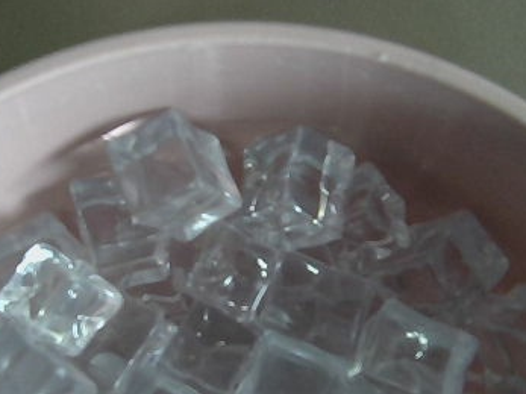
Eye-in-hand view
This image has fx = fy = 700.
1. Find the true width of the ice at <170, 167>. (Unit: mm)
26 mm
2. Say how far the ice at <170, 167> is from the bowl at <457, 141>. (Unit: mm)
61 mm
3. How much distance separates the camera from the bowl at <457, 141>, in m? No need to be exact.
0.14 m
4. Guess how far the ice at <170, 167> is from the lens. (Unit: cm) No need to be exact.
16 cm
